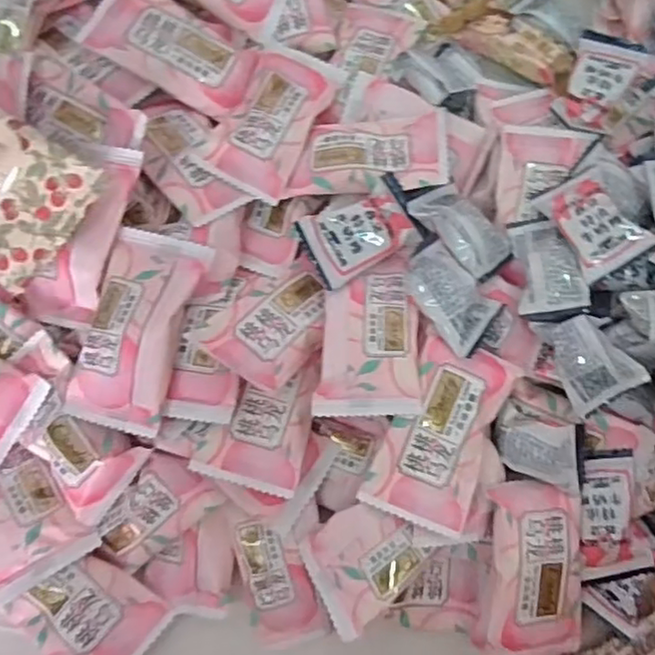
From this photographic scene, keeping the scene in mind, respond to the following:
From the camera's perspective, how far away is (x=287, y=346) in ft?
0.828

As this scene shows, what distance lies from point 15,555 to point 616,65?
31.5cm

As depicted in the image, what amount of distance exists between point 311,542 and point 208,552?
0.043m

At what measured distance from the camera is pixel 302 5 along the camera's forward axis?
11.73 inches

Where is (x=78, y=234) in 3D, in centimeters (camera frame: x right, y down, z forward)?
(-9.3, -3.7, 26.7)

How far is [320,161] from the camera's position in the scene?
0.911 feet

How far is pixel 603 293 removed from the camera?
0.808ft

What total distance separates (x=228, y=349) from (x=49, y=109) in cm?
13.0

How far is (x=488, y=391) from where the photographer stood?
0.784 ft

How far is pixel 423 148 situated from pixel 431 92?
1.13 inches

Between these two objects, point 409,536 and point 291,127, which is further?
point 291,127

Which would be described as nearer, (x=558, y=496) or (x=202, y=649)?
(x=558, y=496)

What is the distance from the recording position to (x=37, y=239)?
26.7cm

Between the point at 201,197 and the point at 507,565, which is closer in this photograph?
the point at 507,565

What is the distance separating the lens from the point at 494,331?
0.257 metres

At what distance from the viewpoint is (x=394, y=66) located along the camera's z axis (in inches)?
11.46

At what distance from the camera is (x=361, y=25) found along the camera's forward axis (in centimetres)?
30.6

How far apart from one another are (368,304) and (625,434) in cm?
11.6

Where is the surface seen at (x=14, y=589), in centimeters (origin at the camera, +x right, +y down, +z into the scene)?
(-11.8, 10.0, 28.0)

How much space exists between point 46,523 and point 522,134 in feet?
0.820

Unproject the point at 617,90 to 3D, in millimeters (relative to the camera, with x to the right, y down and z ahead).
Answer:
(124, -102, 257)
